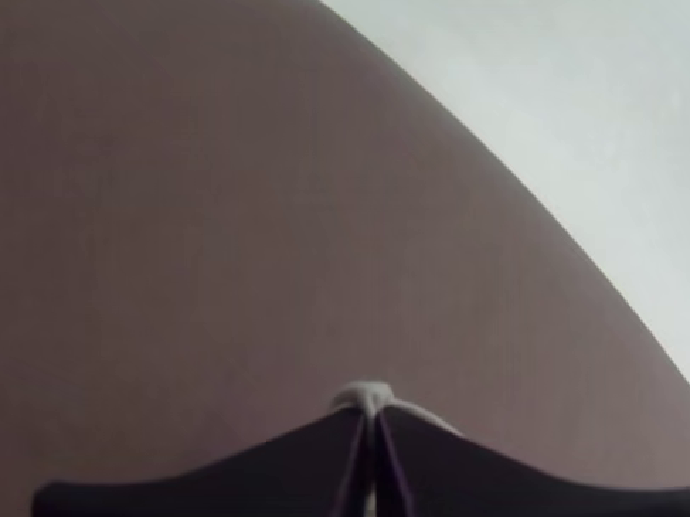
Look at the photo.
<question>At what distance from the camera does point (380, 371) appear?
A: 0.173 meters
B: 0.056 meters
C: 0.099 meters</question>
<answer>A</answer>
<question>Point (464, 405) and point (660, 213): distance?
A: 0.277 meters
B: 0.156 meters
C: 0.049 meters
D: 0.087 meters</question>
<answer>A</answer>
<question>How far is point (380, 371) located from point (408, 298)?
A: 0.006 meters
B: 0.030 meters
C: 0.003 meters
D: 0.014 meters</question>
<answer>B</answer>
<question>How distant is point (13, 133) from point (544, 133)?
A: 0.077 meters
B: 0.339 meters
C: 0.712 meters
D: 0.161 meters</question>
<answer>B</answer>
